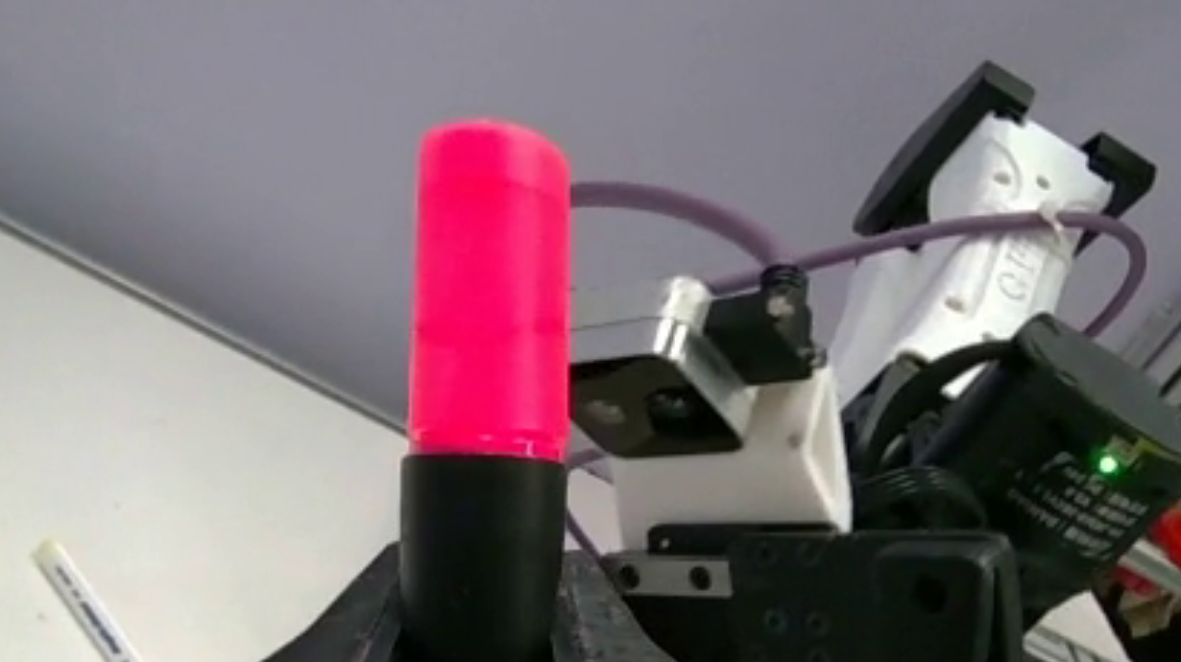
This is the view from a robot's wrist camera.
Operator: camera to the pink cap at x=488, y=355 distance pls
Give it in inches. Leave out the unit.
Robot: 4.6
